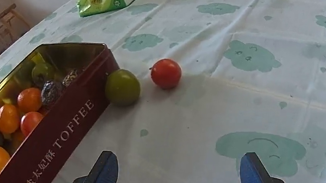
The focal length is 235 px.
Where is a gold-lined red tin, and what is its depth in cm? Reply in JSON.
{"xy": [55, 137], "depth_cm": 19.3}
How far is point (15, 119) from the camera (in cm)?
25.3
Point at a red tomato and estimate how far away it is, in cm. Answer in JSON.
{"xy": [165, 73], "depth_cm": 23.1}
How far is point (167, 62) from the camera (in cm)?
23.5
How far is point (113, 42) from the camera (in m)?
0.36
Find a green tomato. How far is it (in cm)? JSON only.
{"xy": [122, 86], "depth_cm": 22.3}
